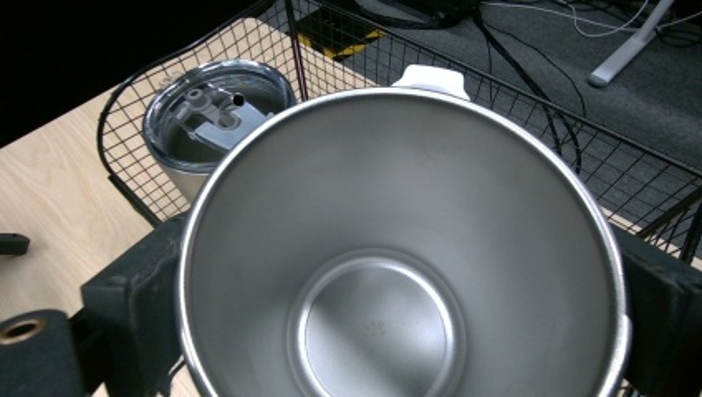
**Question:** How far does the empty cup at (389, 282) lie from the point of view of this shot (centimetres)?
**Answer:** 10.7cm

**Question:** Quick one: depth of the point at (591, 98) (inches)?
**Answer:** 52.7in

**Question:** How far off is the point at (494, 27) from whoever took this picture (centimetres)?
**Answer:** 159.9cm

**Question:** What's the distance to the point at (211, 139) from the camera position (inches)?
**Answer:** 7.7in

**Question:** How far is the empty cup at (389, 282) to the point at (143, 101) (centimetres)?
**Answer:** 48.3cm

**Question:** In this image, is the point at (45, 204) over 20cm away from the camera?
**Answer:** yes

